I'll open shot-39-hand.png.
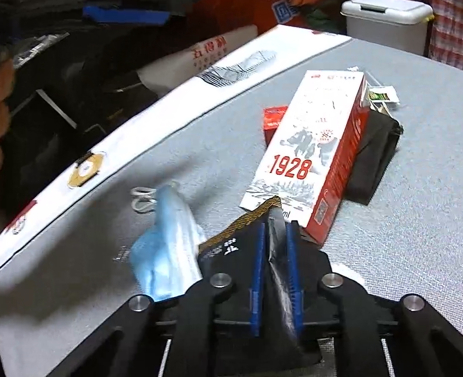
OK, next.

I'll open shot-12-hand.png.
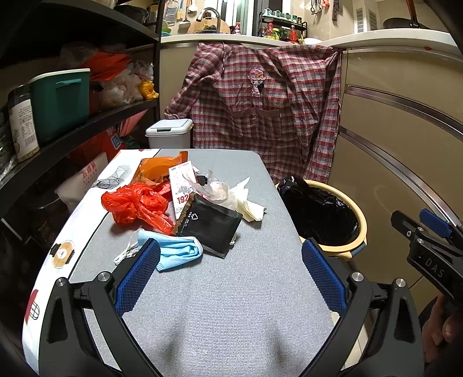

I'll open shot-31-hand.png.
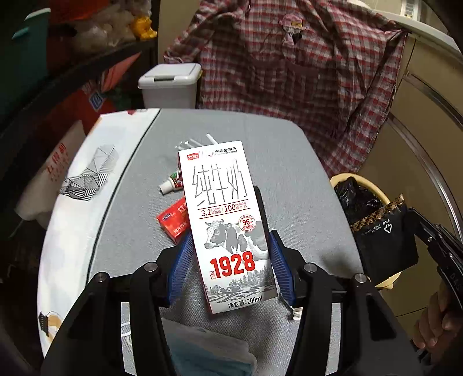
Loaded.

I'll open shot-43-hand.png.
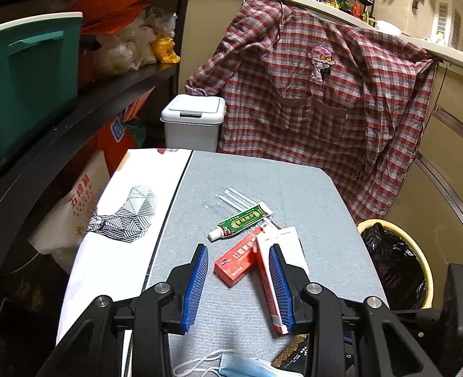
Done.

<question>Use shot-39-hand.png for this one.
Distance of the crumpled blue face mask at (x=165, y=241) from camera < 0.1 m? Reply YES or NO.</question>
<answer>NO</answer>
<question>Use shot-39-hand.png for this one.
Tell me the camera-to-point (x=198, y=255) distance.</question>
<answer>about 0.163 m</answer>
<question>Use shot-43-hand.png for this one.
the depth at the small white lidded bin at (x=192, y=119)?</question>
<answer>about 0.569 m</answer>
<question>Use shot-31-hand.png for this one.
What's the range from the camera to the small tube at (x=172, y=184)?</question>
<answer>about 0.229 m</answer>
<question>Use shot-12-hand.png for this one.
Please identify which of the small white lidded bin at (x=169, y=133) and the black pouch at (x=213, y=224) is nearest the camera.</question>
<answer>the black pouch</answer>
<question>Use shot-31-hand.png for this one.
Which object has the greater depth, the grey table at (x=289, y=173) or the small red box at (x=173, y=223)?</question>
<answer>the grey table</answer>
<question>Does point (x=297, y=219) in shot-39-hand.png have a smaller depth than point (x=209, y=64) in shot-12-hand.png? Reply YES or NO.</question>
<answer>YES</answer>
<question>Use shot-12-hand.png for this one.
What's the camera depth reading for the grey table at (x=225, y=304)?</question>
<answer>about 0.188 m</answer>
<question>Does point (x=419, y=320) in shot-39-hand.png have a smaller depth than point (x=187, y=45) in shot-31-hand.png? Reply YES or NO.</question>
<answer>YES</answer>
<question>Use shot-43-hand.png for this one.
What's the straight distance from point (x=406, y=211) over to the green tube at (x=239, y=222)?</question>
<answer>about 0.579 m</answer>
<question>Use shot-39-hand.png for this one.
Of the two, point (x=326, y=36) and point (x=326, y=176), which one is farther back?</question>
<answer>point (x=326, y=36)</answer>
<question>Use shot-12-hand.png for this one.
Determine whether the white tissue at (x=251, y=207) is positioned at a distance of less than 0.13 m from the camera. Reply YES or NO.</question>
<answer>NO</answer>
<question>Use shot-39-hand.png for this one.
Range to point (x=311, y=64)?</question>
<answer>about 0.337 m</answer>
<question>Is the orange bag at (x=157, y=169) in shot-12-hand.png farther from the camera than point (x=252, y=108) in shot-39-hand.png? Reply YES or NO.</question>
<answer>YES</answer>
